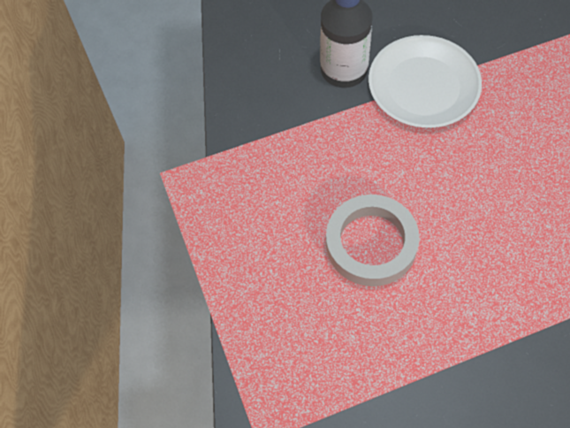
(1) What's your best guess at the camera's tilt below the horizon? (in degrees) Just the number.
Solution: 63
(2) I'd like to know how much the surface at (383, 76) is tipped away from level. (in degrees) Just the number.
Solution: 22
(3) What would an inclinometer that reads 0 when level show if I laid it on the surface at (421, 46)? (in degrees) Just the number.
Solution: 26
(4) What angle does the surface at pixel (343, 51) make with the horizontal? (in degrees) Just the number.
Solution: 90
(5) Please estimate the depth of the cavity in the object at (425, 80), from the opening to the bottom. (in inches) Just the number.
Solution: 0.5
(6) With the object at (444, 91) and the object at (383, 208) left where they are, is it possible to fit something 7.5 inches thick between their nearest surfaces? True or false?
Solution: False.
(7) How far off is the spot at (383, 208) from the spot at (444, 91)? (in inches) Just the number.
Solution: 8.1
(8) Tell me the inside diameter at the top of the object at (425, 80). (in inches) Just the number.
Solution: 5.5
